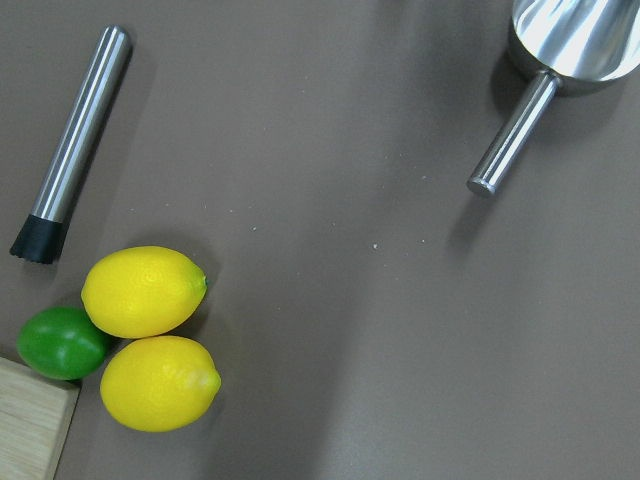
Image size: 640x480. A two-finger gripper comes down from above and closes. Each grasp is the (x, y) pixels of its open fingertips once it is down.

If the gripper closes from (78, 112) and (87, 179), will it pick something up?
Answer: No

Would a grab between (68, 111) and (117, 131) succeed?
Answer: Yes

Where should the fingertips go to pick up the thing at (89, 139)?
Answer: [[54, 132], [112, 158]]

